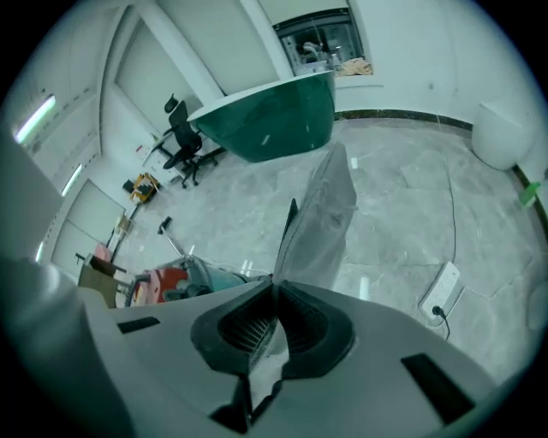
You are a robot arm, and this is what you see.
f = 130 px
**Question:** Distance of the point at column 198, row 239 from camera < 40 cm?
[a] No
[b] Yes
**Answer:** a

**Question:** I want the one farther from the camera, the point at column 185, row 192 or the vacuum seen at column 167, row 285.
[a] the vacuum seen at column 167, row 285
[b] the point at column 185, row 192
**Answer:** b

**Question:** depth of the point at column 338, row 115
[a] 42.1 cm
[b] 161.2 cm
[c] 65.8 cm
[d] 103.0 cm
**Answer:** d

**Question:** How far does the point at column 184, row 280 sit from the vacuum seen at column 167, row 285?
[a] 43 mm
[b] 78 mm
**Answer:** a

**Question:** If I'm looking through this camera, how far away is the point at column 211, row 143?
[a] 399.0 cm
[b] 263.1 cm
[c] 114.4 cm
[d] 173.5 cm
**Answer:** d

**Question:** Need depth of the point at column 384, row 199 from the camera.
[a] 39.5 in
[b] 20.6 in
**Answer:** b

